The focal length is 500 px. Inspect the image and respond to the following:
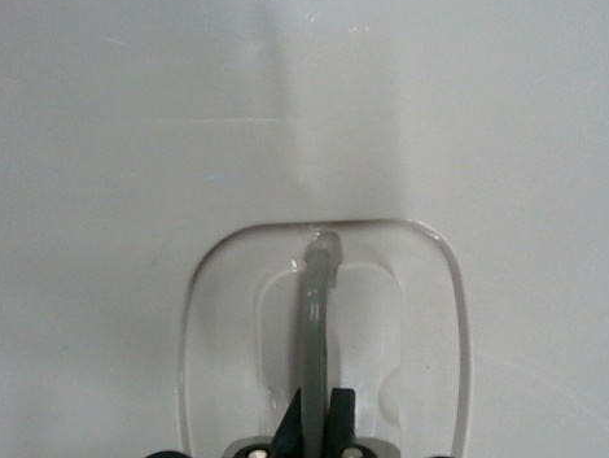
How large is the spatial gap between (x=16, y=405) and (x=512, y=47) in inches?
7.01

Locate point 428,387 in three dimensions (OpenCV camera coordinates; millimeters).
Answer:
(40, 52, 159)

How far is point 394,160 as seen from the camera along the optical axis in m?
0.149

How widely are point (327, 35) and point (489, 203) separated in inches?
2.75

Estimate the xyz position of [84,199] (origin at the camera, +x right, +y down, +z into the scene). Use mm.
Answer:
(-61, -8, 146)

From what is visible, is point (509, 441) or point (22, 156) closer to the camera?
point (22, 156)

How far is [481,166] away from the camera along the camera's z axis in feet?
0.497

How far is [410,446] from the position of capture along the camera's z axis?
0.530ft

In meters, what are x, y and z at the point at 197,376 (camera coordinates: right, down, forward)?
(-0.033, 0.046, 0.159)

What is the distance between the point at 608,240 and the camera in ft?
0.508

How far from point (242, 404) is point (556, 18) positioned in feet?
0.491

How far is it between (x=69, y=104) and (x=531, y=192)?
0.447 ft

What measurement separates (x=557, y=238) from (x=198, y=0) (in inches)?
5.04

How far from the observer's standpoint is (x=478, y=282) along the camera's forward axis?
0.512ft

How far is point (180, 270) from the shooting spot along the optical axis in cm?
15.2

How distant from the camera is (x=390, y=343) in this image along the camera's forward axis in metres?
0.157

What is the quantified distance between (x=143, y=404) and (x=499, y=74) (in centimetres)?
14.8

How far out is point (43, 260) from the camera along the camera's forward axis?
0.480 ft

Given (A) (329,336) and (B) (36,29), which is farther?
(A) (329,336)

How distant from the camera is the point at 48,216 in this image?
0.473ft

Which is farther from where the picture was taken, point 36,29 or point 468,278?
point 468,278
